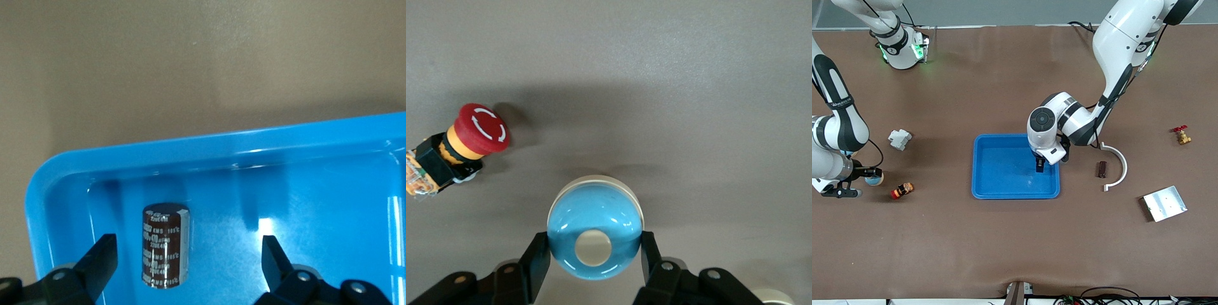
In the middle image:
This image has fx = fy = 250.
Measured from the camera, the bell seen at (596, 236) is 13.3 cm away.
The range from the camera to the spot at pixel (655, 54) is 17.0 cm.
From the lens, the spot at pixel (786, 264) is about 21.3 cm away.
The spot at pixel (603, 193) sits 14.4 cm from the camera.
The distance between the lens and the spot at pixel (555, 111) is 18.4 cm.
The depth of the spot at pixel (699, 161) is 19.0 cm.
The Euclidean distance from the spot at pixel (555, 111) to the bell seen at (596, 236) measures 9.7 cm.
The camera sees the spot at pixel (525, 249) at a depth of 21.8 cm.
